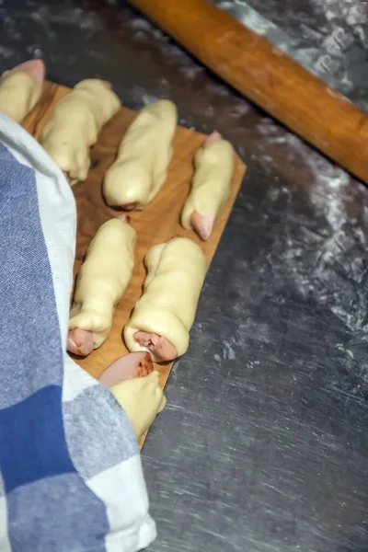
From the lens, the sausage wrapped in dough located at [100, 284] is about 63.1 centimeters away.
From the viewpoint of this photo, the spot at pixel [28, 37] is 84.5 centimeters away.
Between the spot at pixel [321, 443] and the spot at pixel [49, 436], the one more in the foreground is the spot at pixel [49, 436].
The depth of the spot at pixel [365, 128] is 73.0 centimeters.
